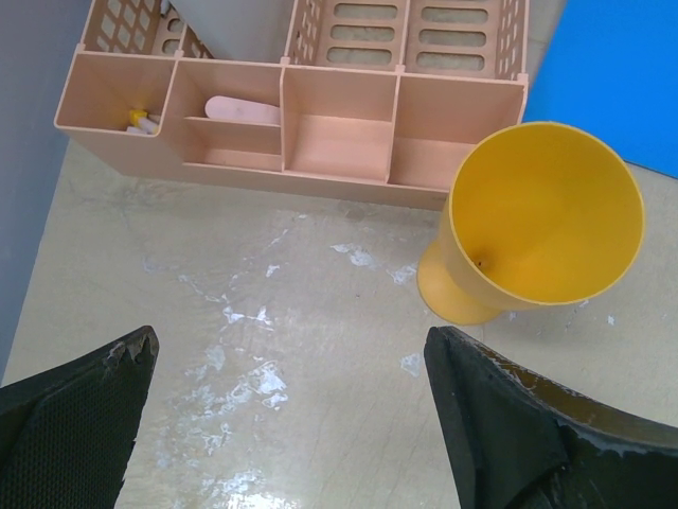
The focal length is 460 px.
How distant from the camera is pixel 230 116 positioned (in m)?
0.354

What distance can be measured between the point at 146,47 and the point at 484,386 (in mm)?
434

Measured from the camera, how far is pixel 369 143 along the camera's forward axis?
36.5cm

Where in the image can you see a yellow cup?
[536, 228]

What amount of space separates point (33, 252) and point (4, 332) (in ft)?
0.248

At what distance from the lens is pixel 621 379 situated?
33.4cm

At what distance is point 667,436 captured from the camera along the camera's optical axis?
0.066 meters

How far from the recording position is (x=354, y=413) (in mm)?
344

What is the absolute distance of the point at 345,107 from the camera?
358mm

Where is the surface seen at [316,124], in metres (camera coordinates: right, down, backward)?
(-0.019, -0.106, -0.373)

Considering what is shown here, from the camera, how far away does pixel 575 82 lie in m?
0.385

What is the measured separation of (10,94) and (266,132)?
9.16 inches

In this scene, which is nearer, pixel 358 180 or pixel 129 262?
pixel 358 180

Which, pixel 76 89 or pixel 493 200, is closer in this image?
pixel 493 200

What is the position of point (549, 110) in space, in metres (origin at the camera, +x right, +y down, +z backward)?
(0.174, -0.119, -0.383)

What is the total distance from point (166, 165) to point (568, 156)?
291 millimetres

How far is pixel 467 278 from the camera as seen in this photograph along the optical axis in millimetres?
210

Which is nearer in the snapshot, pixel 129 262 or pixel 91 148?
pixel 91 148
